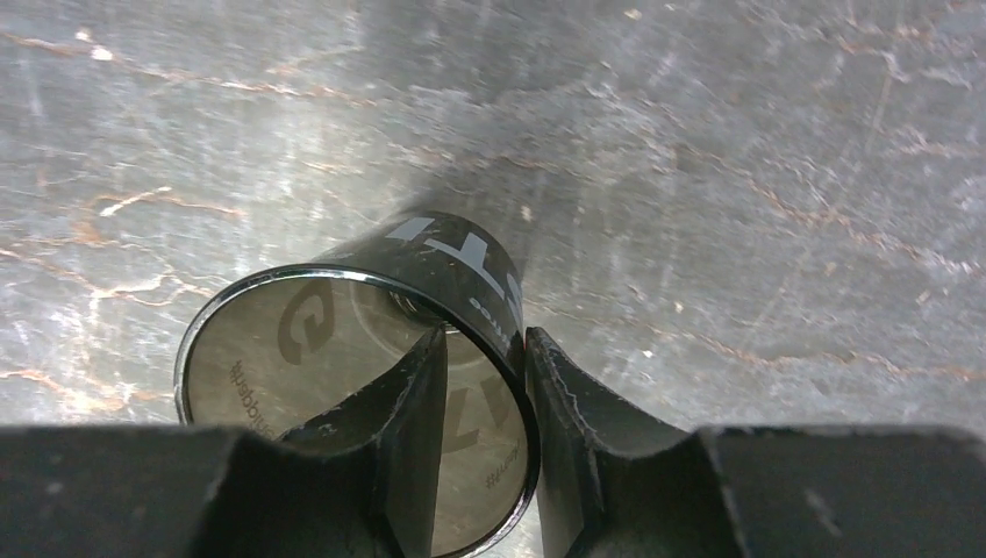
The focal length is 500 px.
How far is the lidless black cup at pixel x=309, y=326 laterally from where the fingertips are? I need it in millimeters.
55 mm left
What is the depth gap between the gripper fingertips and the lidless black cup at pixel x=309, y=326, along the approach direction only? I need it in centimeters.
About 0.7 cm
